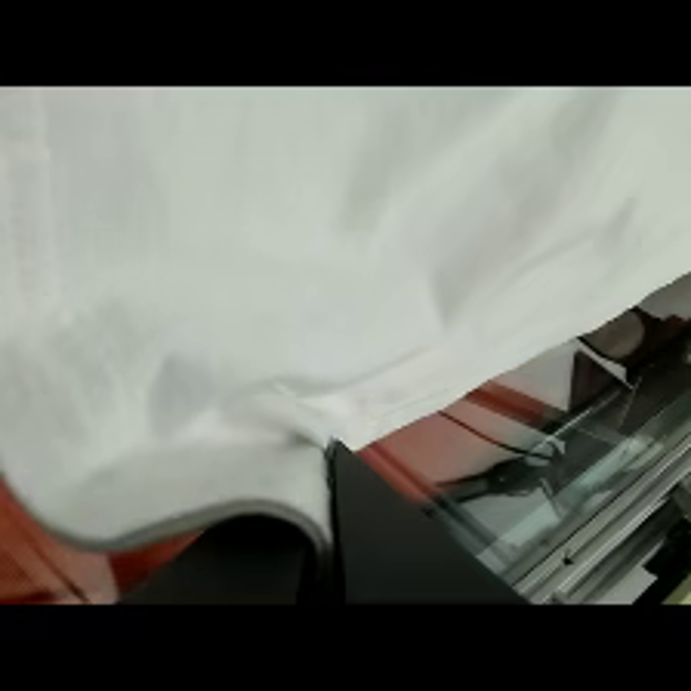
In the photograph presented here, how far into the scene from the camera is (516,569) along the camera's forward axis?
46.9 centimetres

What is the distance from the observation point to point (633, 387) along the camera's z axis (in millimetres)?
444

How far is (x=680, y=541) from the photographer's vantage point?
69.3 centimetres

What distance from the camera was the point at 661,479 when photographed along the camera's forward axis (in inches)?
22.17

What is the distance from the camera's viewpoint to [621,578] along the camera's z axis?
64.9cm

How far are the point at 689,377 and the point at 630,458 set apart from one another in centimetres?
6.4

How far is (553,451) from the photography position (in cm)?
41.9

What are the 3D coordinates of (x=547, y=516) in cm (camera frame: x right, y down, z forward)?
(13.8, 9.8, 45.2)

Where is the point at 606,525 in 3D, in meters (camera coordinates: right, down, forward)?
(0.203, 0.121, 0.530)

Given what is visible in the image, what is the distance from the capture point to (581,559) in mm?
510

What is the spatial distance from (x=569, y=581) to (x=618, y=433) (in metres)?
0.127

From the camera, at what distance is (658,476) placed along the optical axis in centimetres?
56.5

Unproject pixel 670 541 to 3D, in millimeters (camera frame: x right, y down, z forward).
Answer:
(326, 173, 693)

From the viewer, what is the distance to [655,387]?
1.520 ft
